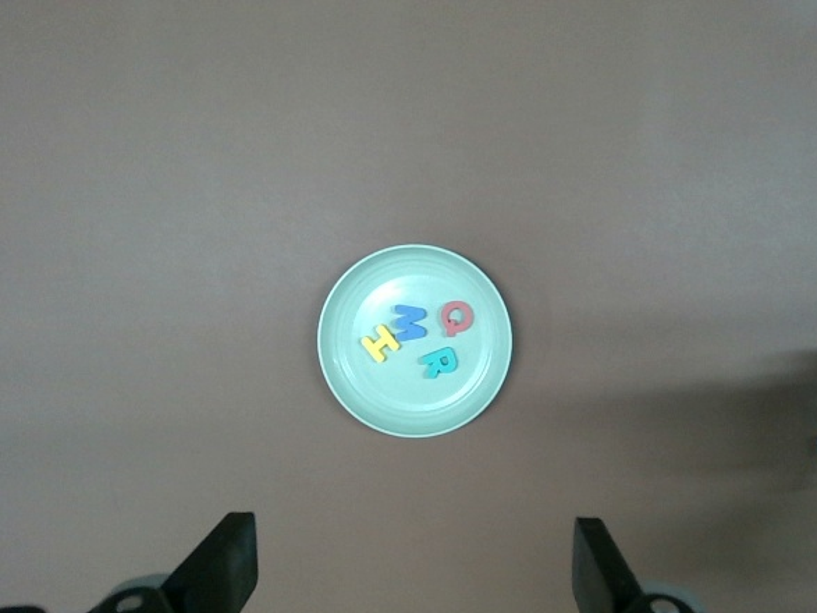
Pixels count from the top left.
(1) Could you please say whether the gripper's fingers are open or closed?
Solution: The gripper's fingers are open, spread wide apart.
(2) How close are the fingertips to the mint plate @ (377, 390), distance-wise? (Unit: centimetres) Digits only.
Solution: 41.9
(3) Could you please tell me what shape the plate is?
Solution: The plate is round.
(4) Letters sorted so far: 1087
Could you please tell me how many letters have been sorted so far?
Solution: So far, 1087 letters have been sorted.
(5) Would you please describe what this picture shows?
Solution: A mint-coloured plate holding four colourful letters sits on a plain greyish-brown surface, with two dark gripper fingers visible at the bottom edge.
